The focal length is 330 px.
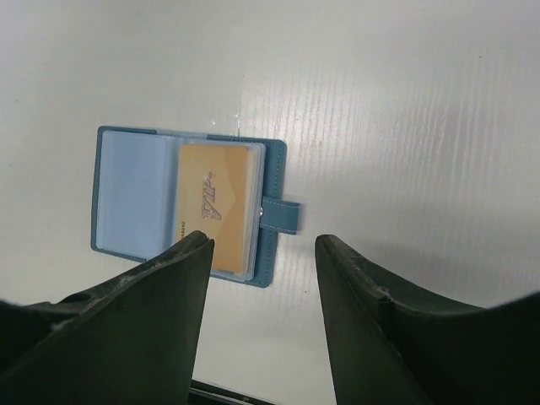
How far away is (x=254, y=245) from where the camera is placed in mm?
229

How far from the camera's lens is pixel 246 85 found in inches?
9.17

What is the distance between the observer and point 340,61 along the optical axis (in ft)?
0.703

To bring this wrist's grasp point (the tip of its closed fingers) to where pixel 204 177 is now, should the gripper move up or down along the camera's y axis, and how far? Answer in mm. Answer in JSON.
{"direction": "up", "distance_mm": 34}

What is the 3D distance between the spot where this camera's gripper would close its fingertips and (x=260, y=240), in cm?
8.4

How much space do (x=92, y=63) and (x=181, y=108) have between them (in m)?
0.092

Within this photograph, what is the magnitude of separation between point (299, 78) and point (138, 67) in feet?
0.421

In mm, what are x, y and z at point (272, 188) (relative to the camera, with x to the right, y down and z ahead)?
(3, -8, 229)

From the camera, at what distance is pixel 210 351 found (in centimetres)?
25.2

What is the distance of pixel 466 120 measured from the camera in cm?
19.5

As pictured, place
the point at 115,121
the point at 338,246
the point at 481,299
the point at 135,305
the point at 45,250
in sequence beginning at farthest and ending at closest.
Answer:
the point at 45,250 → the point at 115,121 → the point at 481,299 → the point at 338,246 → the point at 135,305

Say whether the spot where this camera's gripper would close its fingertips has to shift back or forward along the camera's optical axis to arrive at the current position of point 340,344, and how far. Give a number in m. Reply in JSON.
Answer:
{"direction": "back", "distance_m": 0.046}

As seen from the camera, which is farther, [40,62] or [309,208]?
[40,62]

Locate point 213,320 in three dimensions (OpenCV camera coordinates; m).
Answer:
(-0.041, 0.091, 0.250)

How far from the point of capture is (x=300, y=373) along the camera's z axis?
0.233 m

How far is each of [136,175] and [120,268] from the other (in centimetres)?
8.1

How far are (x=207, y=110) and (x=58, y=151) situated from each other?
145mm

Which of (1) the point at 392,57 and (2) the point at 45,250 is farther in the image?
(2) the point at 45,250

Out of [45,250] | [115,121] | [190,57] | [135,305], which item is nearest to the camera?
[135,305]

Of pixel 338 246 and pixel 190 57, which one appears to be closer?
pixel 338 246

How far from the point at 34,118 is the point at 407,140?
0.307 meters

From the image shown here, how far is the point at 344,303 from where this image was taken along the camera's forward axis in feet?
0.320

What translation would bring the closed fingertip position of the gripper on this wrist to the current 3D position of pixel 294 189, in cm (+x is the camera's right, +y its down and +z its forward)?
(2.0, -2.6, 7.8)

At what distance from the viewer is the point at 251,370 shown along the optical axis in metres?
0.244

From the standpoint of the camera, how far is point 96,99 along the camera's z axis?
0.269 meters

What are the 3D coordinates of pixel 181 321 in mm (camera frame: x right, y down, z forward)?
(-26, 38, 102)

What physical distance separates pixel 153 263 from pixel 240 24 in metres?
0.194
